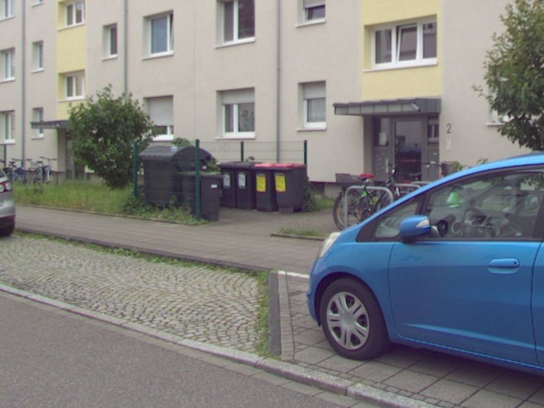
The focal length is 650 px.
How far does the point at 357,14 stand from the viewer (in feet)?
51.3

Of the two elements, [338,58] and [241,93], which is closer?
[338,58]

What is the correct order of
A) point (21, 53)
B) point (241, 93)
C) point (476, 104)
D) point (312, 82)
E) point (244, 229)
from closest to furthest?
1. point (244, 229)
2. point (476, 104)
3. point (312, 82)
4. point (241, 93)
5. point (21, 53)

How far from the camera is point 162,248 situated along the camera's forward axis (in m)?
10.2

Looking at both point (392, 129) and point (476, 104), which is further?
point (392, 129)

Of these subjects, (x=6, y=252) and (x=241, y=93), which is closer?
(x=6, y=252)

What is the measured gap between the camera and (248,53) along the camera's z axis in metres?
18.6

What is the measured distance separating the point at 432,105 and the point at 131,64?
12.7 metres

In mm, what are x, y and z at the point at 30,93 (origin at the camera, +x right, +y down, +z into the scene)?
(-10150, -4632, 28691)

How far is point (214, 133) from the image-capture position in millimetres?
19987

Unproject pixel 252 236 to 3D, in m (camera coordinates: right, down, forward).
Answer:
(-0.29, 0.51, 11.13)

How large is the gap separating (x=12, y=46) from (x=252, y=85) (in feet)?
52.2

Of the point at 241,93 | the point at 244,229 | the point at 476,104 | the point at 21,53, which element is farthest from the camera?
the point at 21,53

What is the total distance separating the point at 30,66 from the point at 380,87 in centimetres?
1867

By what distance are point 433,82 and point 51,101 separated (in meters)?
18.1

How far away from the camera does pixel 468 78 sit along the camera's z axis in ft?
44.5

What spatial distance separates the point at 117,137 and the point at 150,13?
19.2ft

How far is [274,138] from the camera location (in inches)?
711

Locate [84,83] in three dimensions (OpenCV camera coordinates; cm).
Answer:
(-719, -459, 2586)

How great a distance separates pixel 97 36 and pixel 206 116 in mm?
7160

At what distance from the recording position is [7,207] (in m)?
12.2

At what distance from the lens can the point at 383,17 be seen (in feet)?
49.5

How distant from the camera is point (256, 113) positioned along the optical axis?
60.7ft
